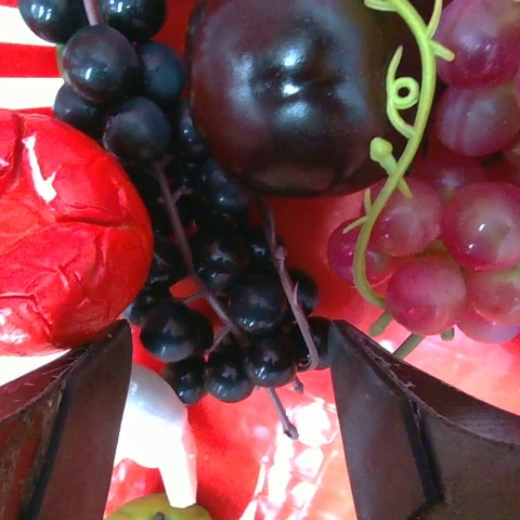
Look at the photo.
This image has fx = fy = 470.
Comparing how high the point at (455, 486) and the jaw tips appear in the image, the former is lower.
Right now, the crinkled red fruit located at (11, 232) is 0.072 m from the gripper tips.
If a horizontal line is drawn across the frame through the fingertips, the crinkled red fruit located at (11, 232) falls above it.
